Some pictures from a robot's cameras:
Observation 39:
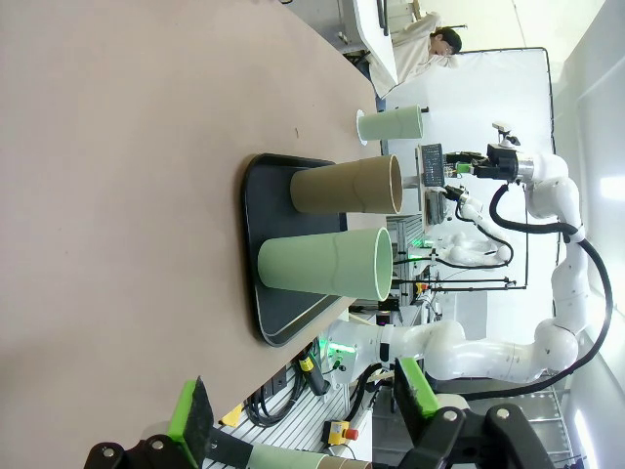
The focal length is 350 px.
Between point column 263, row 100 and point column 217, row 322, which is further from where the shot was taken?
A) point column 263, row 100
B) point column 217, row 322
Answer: A)
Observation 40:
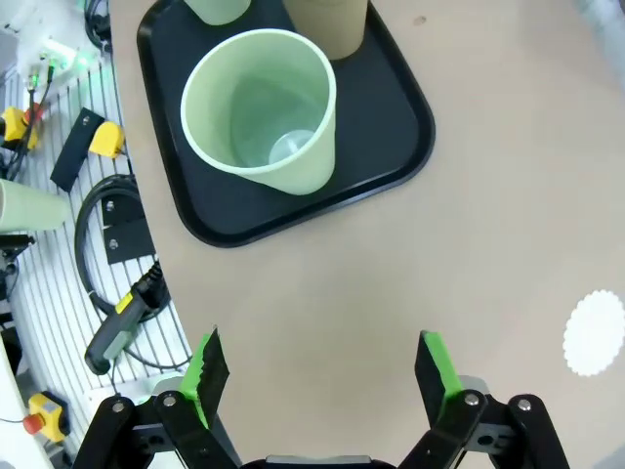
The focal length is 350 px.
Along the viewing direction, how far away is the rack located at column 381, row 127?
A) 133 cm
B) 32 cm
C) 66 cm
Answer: B)
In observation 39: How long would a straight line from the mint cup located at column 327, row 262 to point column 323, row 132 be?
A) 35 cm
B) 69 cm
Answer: A)
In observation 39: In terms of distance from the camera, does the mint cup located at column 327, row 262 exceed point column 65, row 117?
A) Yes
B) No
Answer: A)
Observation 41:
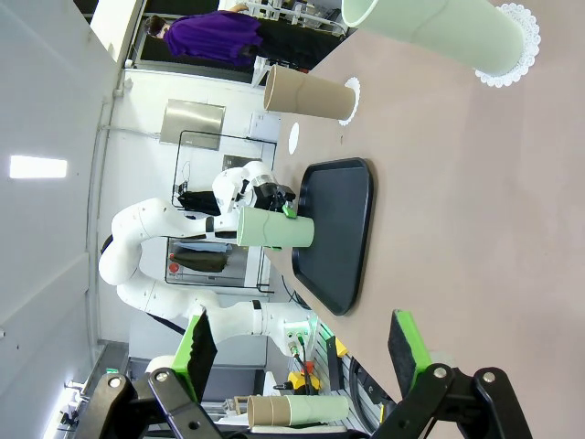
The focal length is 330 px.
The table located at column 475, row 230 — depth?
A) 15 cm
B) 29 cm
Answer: B)
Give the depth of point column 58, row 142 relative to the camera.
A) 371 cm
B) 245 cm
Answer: B)
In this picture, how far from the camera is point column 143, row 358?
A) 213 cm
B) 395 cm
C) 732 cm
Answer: B)
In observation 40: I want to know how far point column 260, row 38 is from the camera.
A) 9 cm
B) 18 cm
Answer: B)
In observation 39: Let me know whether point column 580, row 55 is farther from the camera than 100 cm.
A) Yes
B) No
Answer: A)
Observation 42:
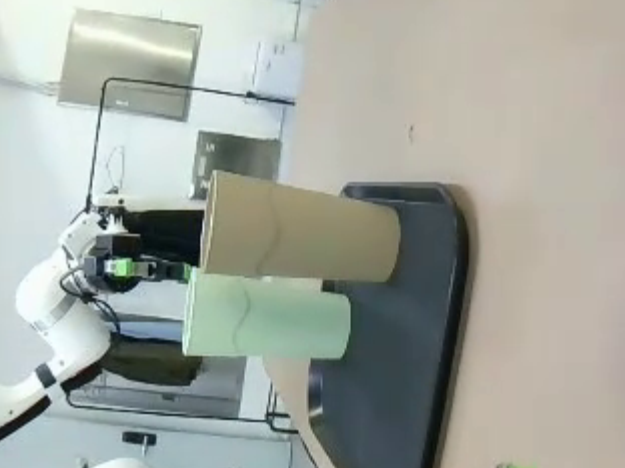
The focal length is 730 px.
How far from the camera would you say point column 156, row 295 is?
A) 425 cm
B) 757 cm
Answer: A)
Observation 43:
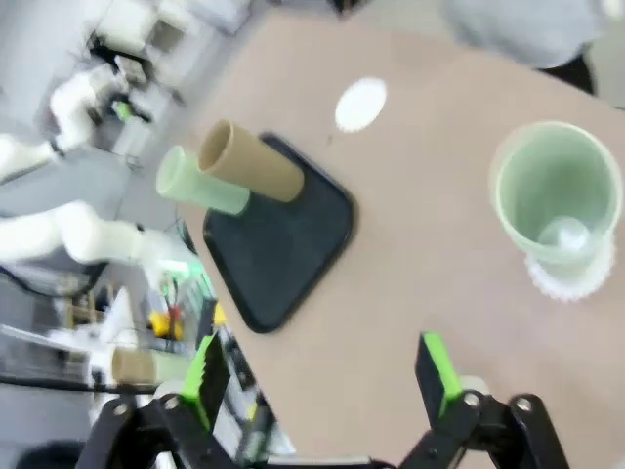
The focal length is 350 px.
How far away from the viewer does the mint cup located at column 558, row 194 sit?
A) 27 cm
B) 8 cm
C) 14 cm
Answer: A)
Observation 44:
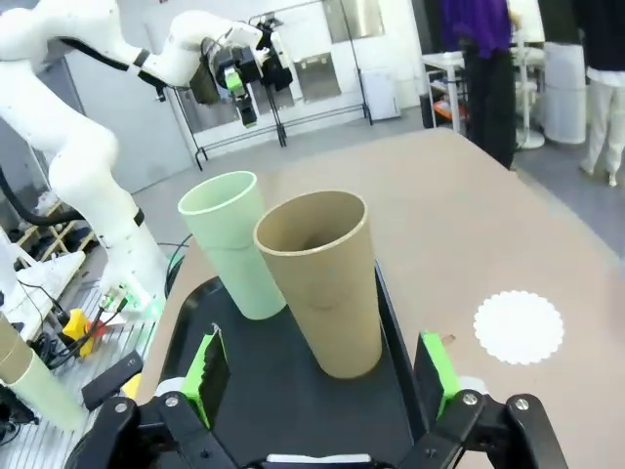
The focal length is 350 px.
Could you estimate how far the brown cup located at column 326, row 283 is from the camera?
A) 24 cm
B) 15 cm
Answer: A)
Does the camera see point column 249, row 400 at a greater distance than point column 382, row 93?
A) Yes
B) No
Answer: B)
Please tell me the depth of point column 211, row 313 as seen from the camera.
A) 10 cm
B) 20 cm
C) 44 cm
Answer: C)
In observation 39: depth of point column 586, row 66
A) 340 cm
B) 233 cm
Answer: B)
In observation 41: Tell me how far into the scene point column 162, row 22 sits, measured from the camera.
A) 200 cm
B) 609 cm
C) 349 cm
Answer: A)
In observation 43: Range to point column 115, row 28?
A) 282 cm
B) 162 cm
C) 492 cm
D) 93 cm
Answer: A)
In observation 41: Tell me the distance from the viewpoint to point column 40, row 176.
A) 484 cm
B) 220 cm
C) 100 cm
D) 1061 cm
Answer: B)
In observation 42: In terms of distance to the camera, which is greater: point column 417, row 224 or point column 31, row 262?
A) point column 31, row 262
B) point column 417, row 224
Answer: A)
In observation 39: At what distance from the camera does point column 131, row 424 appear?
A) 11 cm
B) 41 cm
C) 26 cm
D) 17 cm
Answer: C)
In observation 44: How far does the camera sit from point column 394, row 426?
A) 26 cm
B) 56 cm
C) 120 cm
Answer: A)
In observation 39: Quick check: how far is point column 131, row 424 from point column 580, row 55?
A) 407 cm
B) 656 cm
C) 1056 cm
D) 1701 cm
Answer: A)
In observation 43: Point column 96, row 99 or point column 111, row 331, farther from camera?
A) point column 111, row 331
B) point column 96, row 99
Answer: A)
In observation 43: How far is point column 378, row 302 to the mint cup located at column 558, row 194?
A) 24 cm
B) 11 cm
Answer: A)
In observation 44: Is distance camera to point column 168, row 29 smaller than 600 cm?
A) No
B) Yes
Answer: B)
